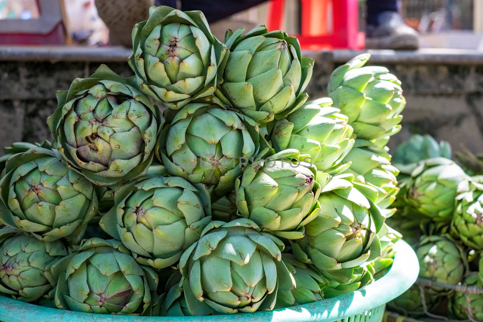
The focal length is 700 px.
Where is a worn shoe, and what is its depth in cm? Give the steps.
Pixel: (391, 33)
Endpoints: (367, 30), (419, 37)
Size in the image = √((419 - 367)² + (37 - 30)²) = 52 px
Real size ≈ 14.0 cm
Depth = focal length · real size / size in the image = 700 · 14.0 / 52 = 188.5 cm
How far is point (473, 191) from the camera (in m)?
1.360
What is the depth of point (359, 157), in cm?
114.8
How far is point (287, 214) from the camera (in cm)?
100.2
